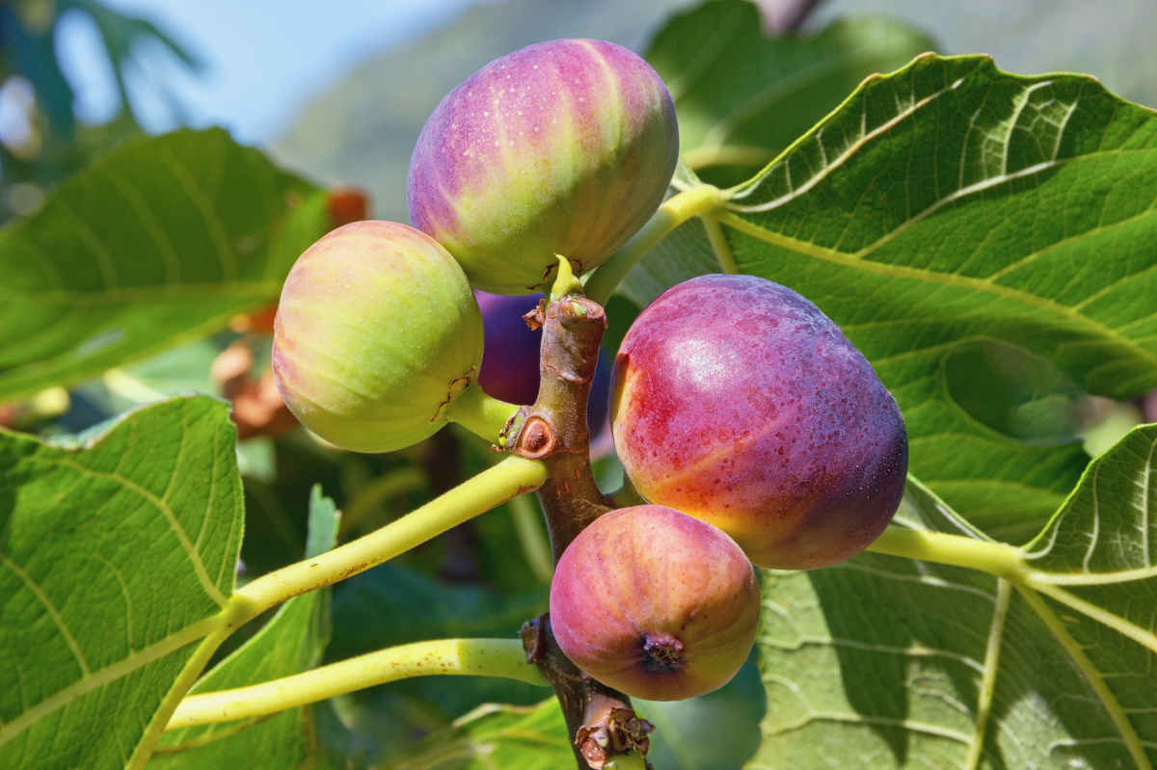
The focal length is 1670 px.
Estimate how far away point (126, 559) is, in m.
0.27
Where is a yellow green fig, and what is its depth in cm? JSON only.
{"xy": [375, 337], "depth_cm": 25.8}
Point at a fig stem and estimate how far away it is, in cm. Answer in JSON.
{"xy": [360, 677], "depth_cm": 29.1}
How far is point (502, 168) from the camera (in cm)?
26.6
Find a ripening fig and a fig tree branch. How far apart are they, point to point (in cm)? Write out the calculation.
Ripening fig: pixel (759, 421), depth ≈ 25.2 cm
Fig tree branch: pixel (572, 514), depth ≈ 27.3 cm
Difference across the image ≈ 3.2 cm
Depth difference = 27.3 - 25.2 = 2.1 cm
Total distance = √(difference across the image² + depth difference²) = √(3.2² + 2.1²) = 3.8 cm
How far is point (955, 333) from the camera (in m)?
0.35
